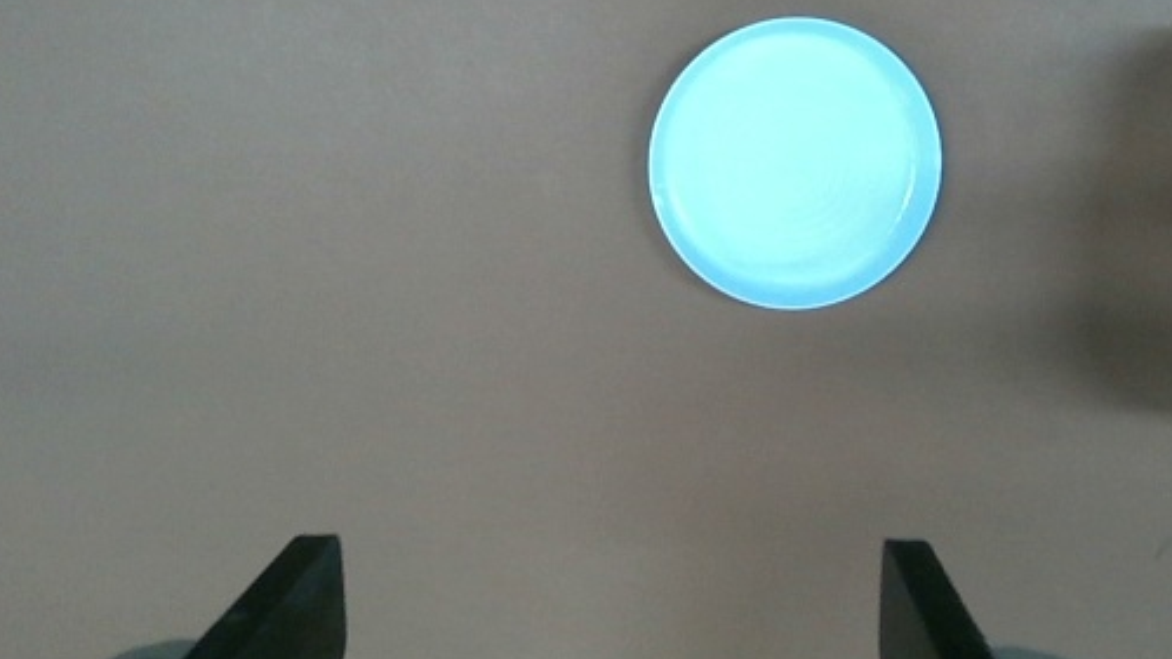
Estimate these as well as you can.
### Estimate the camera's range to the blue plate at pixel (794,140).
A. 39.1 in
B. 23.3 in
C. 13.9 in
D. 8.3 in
B

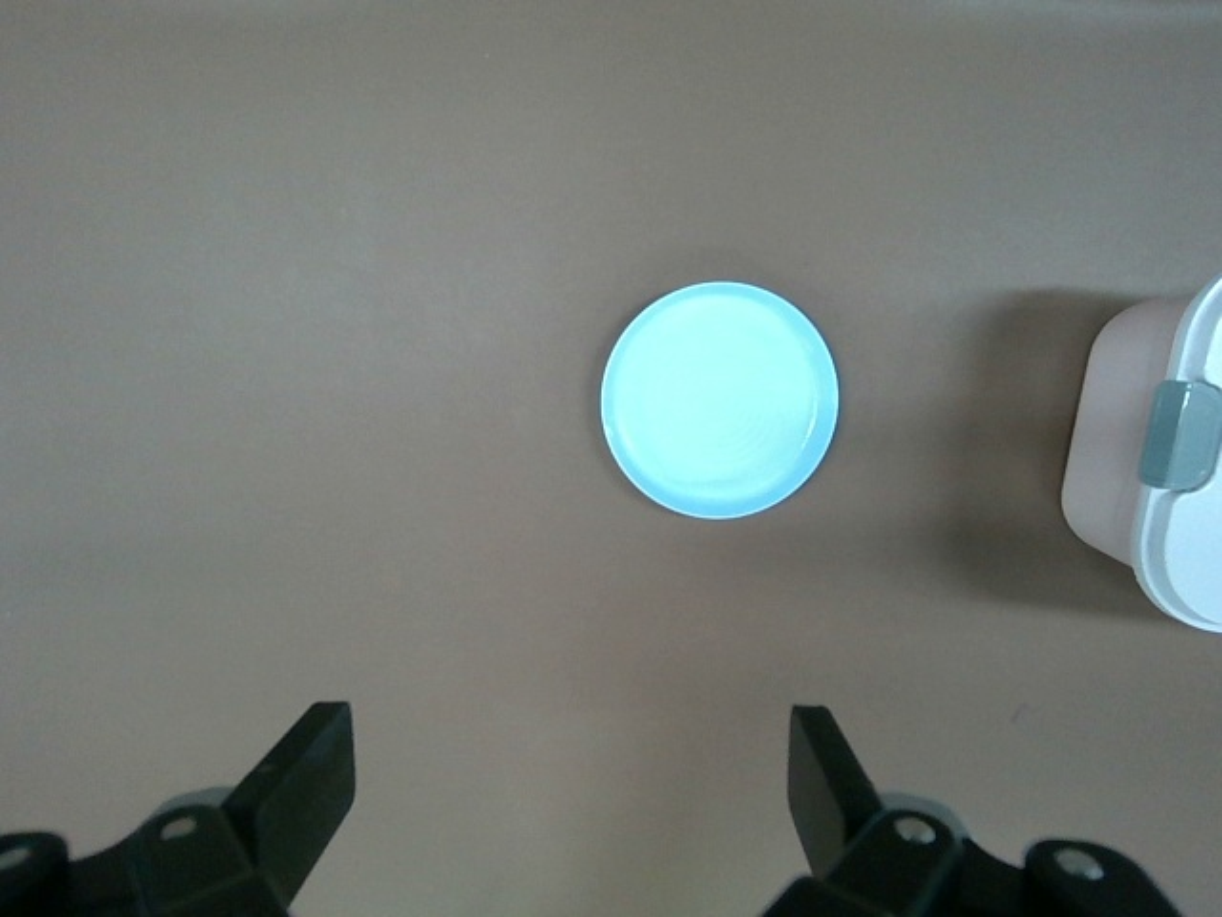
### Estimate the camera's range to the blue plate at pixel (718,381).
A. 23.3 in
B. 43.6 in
A

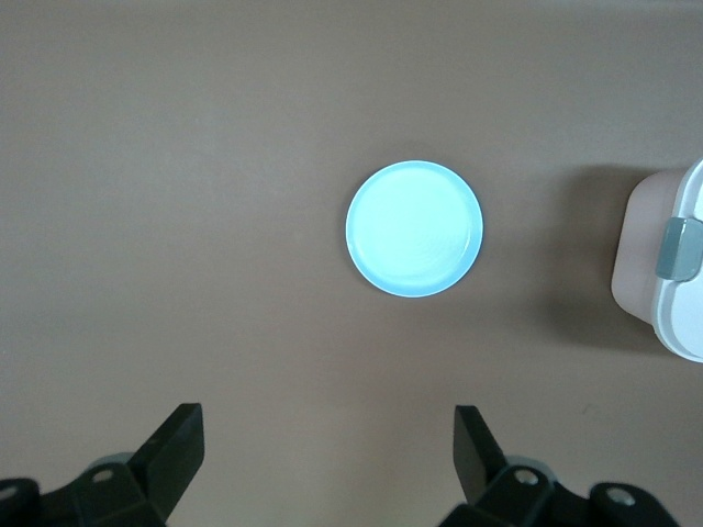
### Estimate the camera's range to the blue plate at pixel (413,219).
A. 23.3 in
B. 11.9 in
A

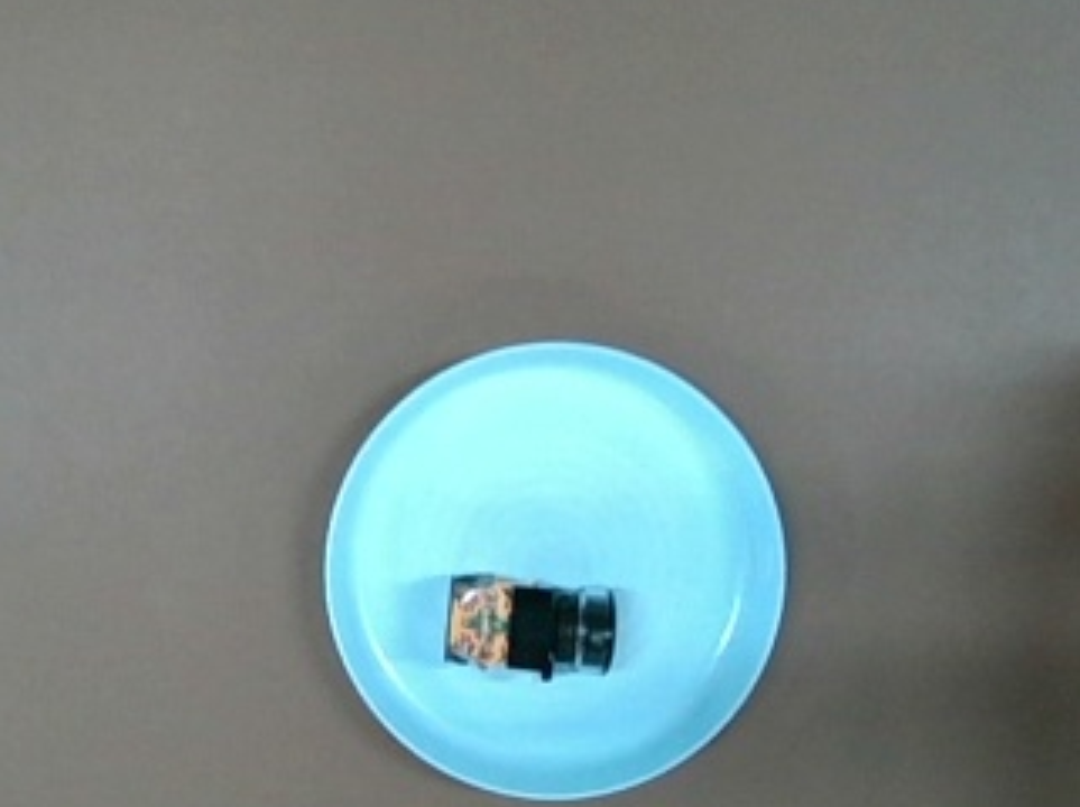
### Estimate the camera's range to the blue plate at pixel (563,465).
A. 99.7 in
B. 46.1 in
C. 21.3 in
C

